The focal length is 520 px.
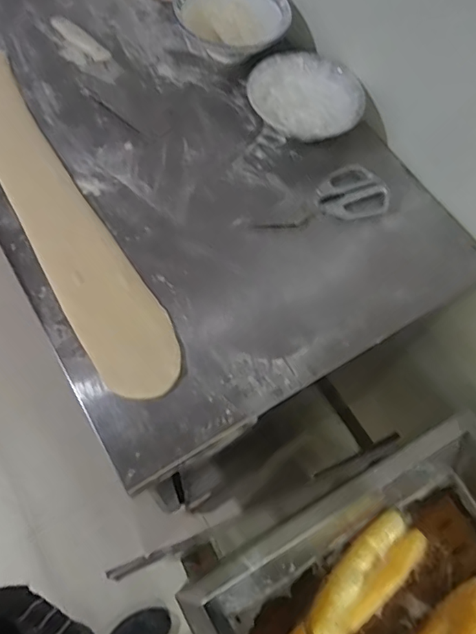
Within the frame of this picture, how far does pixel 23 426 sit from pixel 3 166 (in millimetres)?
983

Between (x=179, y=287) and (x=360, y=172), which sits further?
(x=360, y=172)

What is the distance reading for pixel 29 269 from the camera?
681 mm

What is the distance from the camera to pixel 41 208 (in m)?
0.721

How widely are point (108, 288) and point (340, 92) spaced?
0.486m

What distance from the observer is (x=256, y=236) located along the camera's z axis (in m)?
0.739

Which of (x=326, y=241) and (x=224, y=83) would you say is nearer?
(x=326, y=241)

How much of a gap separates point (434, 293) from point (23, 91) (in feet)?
2.299

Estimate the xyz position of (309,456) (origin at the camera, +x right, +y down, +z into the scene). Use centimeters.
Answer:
(20.0, 39.4, 145.8)

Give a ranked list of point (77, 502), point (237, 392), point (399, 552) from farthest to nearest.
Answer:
point (77, 502)
point (399, 552)
point (237, 392)

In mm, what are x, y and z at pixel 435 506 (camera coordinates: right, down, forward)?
(298, 287, 786)

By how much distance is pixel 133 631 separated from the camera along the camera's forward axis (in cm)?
121.7

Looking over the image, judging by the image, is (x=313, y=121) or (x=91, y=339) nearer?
(x=91, y=339)

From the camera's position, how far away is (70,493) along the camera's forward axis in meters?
1.431

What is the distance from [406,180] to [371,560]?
1.813 ft

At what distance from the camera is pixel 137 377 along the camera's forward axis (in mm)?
638

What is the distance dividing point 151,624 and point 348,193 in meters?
1.087

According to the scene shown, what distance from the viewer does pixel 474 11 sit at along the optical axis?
26.35 inches

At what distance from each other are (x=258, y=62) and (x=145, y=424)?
59.6 centimetres

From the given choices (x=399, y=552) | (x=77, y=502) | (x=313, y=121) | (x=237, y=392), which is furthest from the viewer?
(x=77, y=502)

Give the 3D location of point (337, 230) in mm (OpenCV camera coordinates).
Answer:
(144, -125, 747)

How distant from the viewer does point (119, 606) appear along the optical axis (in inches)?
49.42

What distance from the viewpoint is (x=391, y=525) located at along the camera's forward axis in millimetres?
735
